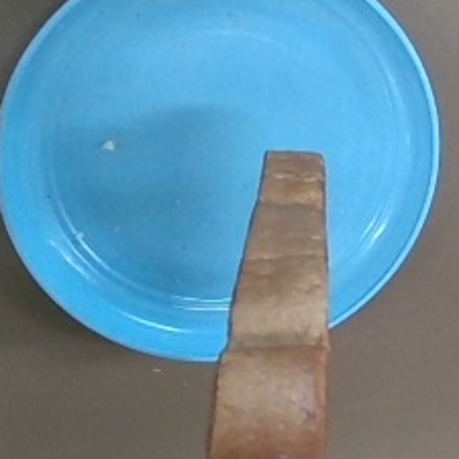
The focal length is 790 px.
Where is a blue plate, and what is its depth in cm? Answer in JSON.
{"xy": [207, 58], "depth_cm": 35.1}
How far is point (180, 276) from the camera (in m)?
0.385
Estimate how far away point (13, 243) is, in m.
0.339
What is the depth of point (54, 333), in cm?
38.9
